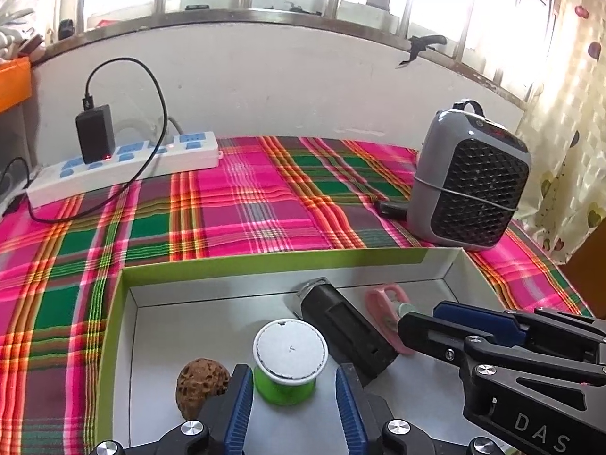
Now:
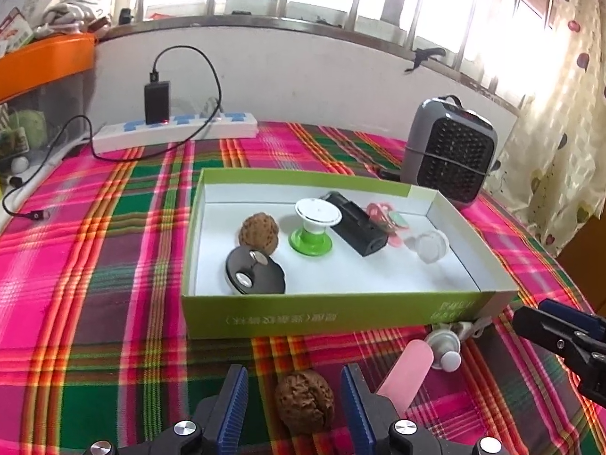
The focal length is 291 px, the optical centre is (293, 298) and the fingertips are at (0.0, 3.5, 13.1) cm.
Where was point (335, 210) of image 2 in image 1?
[314, 340]
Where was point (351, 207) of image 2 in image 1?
[343, 314]
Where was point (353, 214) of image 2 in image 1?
[346, 329]
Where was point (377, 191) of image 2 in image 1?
[379, 262]
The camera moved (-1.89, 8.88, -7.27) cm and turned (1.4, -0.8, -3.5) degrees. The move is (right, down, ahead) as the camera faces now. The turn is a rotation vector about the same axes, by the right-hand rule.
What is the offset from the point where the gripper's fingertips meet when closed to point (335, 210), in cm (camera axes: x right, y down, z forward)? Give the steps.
In image 1: (314, 340)
Lens distortion: small
With the camera's turn undone = (314, 340) rotated by (-1.4, 0.8, 3.5) degrees = (315, 349)
Disparity in y = 349 - 210 = 139 px
Pixels from centre = 349 - 298 = 51 px
Depth = (focal length * move down - pixels from centre * move ahead) / disparity = (291 * 8.88 - 51 * (-7.27)) / 139 = (2584.08 - (-370.77)) / 139 = 2954.85 / 139 = 21.3 cm
Right of the camera ~ 3.2 cm
Down from the camera ~ -6.6 cm
Offset = (right, down, depth) - fingertips = (3.2, -6.6, 21.3) - (0.0, 3.5, 13.1) = (3.2, -10.1, 8.2) cm
Between the fingers? no
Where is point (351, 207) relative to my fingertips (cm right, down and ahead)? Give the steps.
In image 1: (343, 314)
Lens distortion: small
With the camera's turn undone = (343, 314) rotated by (-1.4, 0.8, 3.5) degrees = (346, 324)
Disparity in y = 324 - 207 = 117 px
Pixels from centre = 324 - 298 = 26 px
Depth = (focal length * move down - pixels from centre * move ahead) / disparity = (291 * 8.88 - 26 * (-7.27)) / 117 = (2584.08 - (-189.02)) / 117 = 2773.1 / 117 = 23.7 cm
Right of the camera ~ 4.9 cm
Down from the camera ~ -7.7 cm
Offset = (right, down, depth) - fingertips = (4.9, -7.7, 23.7) - (0.0, 3.5, 13.1) = (4.9, -11.2, 10.6) cm
Between the fingers? no
